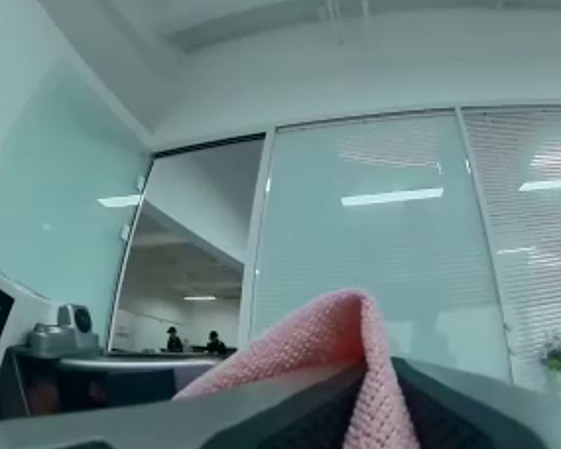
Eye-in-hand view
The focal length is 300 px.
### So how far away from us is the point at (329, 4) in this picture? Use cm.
roughly 189.9 cm

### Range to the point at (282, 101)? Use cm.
roughly 190.9 cm

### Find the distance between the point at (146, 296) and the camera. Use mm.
roughly 2685 mm

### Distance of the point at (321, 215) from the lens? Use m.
roughly 1.442 m

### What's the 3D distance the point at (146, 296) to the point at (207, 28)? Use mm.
roughly 2381 mm

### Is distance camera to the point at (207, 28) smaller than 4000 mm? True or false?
true

